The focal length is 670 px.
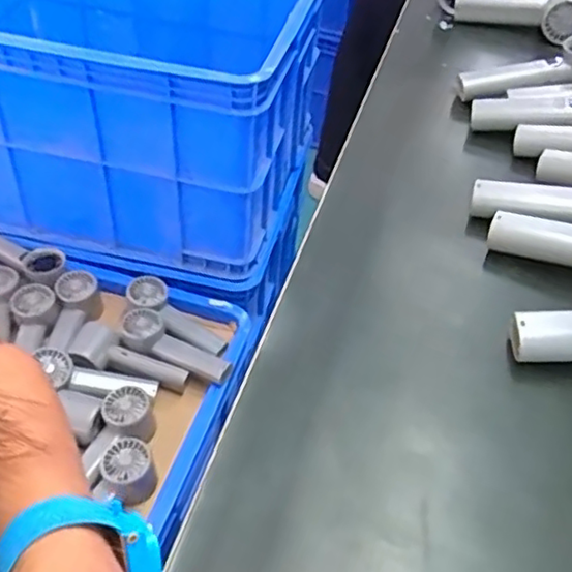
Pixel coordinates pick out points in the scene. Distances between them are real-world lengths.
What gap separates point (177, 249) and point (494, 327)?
2.194 feet

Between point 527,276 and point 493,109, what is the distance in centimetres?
20.5

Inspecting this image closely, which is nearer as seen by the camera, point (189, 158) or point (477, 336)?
point (477, 336)

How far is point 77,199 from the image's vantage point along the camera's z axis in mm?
995

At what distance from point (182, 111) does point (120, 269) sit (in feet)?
1.020

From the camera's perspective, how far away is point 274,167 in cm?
104.3

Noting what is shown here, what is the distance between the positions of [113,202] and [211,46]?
0.429 m

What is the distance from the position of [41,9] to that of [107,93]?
0.585 meters

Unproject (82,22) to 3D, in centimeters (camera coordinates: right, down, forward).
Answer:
(-38.9, -50.8, 130.2)

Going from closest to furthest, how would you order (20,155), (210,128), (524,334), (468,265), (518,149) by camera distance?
(524,334)
(468,265)
(518,149)
(210,128)
(20,155)

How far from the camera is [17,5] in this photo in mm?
1301

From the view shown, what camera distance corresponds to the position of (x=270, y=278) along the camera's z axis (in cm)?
122.5

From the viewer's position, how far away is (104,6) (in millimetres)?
1267

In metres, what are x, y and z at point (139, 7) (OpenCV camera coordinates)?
(-0.271, -0.517, 1.247)

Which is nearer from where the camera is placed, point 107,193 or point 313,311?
point 313,311

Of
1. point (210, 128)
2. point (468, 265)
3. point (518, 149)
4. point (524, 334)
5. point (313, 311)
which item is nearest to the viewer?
point (524, 334)

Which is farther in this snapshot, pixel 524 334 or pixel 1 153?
pixel 1 153

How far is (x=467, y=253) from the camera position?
501 millimetres

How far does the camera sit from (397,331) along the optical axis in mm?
431

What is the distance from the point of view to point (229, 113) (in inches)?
32.25

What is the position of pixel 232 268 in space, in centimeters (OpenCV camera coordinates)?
(-8.0, -2.8, 102.0)

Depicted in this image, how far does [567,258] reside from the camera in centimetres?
46.1

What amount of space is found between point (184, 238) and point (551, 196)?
2.029ft
